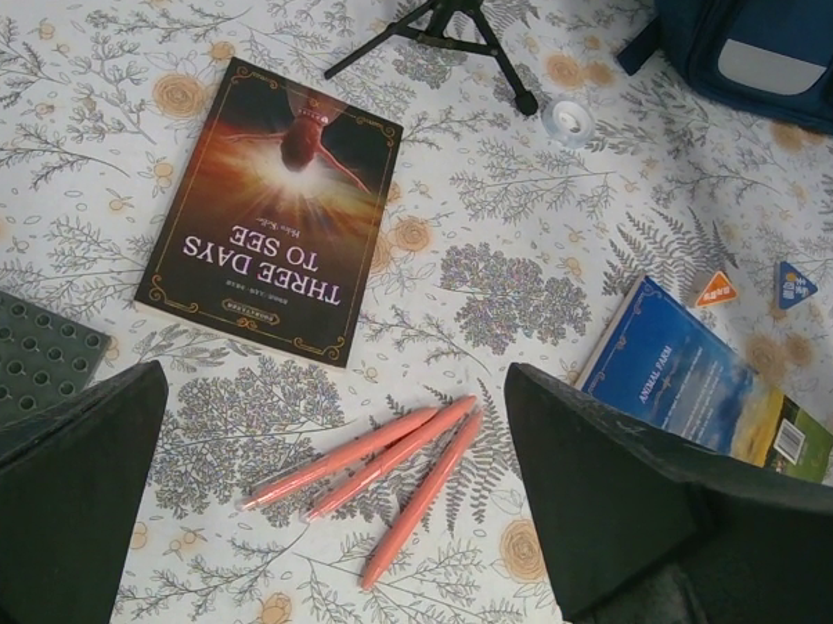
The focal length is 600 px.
The estimated width of the book at (258,267) is 14.5cm.
Measured in 3D, the distance from the barcode at (792,439) to the book at (258,267) is 45.2cm.
The distance from the camera to the barcode is 48.0cm.
